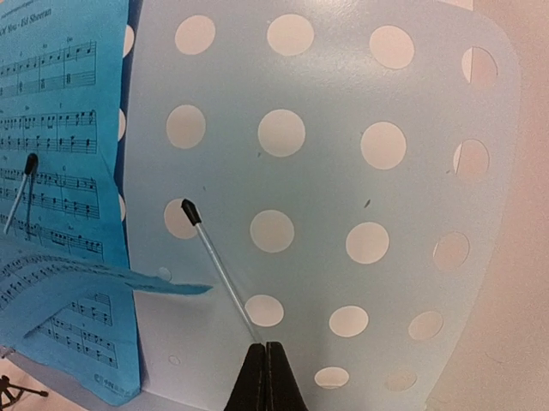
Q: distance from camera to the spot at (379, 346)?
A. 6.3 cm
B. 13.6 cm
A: B.
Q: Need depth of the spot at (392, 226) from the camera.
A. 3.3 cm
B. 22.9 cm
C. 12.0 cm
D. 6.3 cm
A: C.
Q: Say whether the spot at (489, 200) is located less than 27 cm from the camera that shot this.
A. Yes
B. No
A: A.
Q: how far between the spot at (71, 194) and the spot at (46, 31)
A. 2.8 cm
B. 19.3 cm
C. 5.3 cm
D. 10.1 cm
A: D.
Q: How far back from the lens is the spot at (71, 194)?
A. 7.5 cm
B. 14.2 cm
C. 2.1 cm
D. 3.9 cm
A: B.
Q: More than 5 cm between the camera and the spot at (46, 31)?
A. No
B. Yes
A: B.
